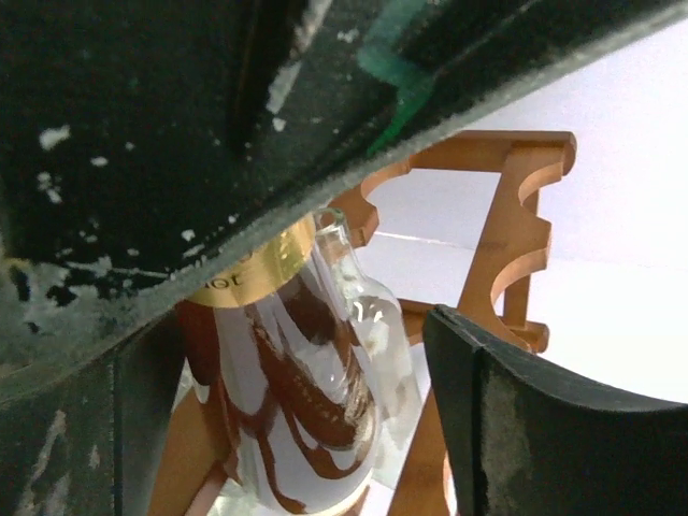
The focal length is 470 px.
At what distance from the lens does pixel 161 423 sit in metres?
0.122

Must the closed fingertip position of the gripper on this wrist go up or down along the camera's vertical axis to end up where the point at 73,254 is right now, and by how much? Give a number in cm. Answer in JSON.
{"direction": "up", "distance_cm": 1.8}

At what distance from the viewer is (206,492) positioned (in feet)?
0.617

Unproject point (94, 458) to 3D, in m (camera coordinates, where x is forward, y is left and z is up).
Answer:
(0.086, 0.048, -0.038)

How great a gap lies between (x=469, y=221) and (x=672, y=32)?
0.298 metres

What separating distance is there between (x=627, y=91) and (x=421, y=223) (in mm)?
297

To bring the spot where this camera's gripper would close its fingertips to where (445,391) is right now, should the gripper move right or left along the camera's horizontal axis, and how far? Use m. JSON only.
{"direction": "right", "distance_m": 0.038}

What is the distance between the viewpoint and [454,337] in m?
0.113

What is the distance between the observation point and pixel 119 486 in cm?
9.8

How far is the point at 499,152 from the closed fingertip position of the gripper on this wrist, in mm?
259

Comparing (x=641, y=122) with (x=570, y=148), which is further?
(x=641, y=122)

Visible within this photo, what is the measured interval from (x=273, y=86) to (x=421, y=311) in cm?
47.1

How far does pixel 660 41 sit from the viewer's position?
353 mm

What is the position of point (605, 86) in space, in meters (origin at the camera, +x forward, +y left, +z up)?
(0.394, -0.218, 0.143)

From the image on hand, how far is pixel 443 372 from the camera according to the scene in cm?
12.3

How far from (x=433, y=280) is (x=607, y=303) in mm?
210

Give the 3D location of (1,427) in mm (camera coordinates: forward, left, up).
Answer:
(61, 47, -23)

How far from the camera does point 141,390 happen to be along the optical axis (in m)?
0.108

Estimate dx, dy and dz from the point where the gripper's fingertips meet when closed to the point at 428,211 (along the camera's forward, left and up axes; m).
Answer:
(0.469, -0.123, 0.079)

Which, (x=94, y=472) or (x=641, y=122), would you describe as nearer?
(x=94, y=472)

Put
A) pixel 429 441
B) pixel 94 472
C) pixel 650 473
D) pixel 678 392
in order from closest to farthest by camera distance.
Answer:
1. pixel 650 473
2. pixel 94 472
3. pixel 429 441
4. pixel 678 392

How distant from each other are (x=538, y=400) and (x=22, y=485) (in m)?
0.078

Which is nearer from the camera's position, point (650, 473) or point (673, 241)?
point (650, 473)

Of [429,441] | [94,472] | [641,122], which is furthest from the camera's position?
[641,122]

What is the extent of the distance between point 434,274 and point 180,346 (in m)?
0.544

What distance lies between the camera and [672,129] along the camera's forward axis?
1.343 ft

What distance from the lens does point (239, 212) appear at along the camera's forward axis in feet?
0.150
